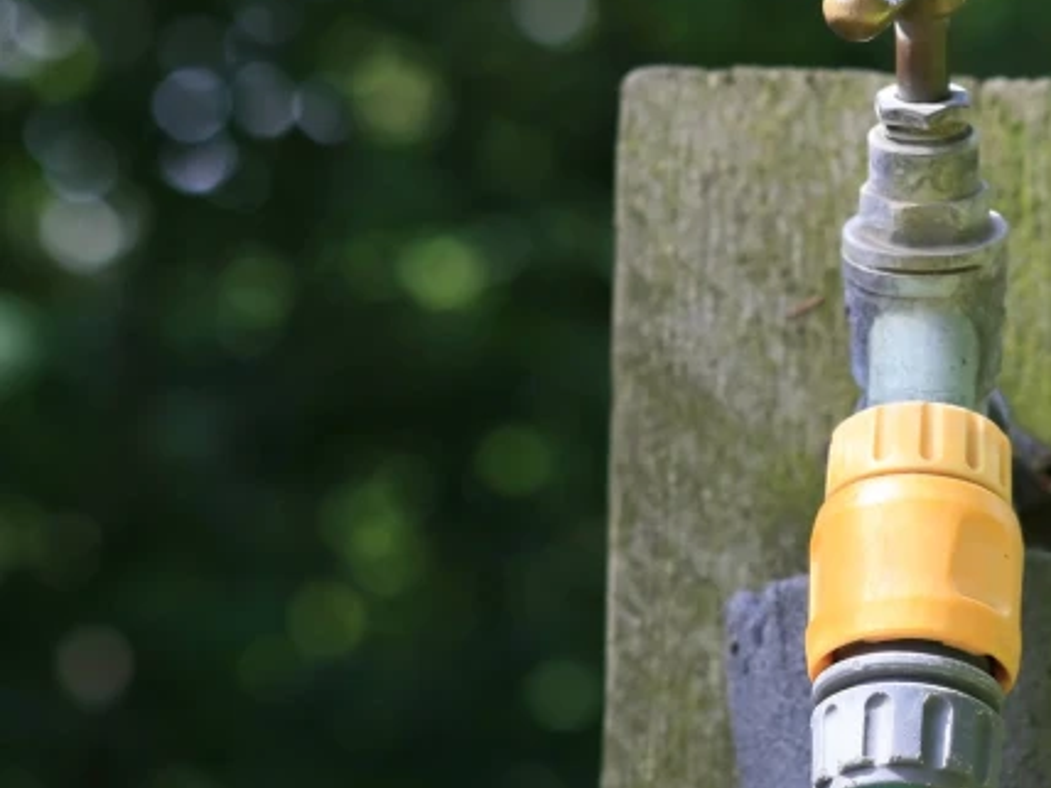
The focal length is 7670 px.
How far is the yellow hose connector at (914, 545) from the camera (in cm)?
122.8
